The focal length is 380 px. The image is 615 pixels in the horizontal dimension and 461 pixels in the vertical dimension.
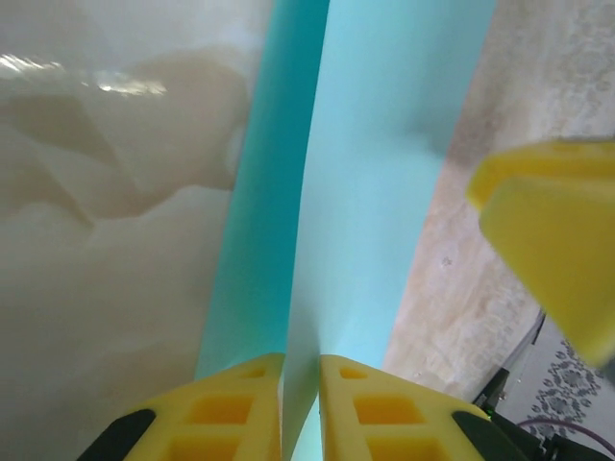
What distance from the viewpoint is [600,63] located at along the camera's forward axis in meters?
0.283

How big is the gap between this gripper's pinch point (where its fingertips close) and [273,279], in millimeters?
25

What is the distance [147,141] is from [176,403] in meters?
0.046

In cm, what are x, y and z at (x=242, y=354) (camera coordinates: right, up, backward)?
(-1.6, -3.3, -10.2)

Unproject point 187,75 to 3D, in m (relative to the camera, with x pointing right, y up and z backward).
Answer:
(-0.020, 0.028, -0.066)

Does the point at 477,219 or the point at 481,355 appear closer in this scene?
the point at 477,219

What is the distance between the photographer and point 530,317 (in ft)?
1.667

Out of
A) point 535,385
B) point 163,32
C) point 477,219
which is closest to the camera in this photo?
point 163,32

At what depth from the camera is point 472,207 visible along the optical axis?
0.192 meters

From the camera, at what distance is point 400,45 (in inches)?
4.11

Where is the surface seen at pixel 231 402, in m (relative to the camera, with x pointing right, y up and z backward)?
(-0.013, -0.032, -0.071)

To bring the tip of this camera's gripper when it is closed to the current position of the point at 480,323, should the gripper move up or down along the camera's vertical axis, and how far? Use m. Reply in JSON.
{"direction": "down", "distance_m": 0.037}

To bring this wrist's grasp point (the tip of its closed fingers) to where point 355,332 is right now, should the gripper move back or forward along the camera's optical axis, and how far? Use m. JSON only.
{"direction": "forward", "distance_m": 0.053}

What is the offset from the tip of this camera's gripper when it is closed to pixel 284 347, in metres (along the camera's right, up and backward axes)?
(-0.006, 0.000, -0.020)

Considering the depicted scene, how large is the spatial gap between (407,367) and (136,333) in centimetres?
16.7

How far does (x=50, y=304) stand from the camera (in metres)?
0.063

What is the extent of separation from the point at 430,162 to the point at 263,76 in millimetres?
85

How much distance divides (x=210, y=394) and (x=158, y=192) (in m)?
0.039

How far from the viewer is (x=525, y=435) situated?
365mm

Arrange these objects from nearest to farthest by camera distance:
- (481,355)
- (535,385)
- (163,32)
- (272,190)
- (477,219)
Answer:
(163,32), (272,190), (477,219), (481,355), (535,385)

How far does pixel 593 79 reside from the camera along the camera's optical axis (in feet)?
0.935

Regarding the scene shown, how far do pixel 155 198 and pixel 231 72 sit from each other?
0.091ft

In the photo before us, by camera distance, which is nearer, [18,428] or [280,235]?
[18,428]

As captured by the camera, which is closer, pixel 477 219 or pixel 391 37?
pixel 391 37

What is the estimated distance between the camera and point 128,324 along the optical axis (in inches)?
2.96

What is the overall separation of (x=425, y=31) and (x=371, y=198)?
5.2 centimetres

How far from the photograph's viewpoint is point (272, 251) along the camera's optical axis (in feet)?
0.317
